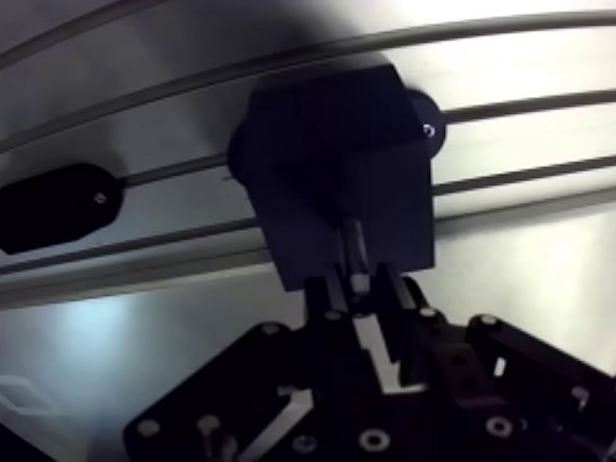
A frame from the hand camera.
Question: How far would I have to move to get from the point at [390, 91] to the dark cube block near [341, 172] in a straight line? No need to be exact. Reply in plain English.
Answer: About 50 mm apart.

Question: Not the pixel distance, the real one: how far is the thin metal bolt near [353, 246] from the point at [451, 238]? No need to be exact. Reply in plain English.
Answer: Somewhere around 133 mm.

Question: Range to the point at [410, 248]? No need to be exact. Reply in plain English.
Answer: Its depth is about 211 mm.

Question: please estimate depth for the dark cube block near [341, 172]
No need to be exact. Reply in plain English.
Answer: I'd say 184 mm.

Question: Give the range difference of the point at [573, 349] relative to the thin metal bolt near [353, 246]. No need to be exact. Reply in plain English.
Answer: It's 209 mm deeper.

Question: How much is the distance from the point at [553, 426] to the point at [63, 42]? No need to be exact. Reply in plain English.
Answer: 256 mm

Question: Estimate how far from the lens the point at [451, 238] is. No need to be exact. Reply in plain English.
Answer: 295 mm.

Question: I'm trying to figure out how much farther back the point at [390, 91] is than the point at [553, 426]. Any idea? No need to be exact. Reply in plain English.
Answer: by 111 mm

